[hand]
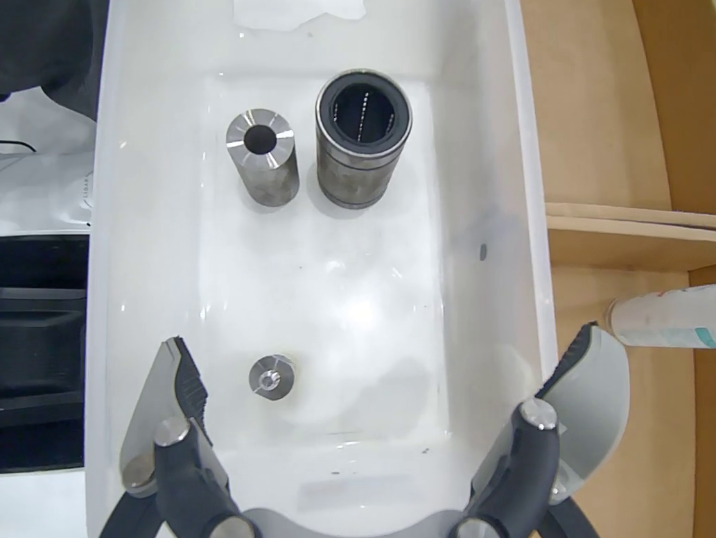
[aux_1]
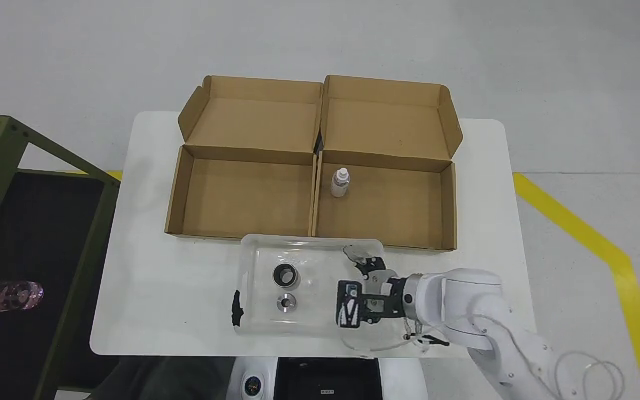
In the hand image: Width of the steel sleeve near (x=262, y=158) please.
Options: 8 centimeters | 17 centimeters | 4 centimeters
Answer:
4 centimeters
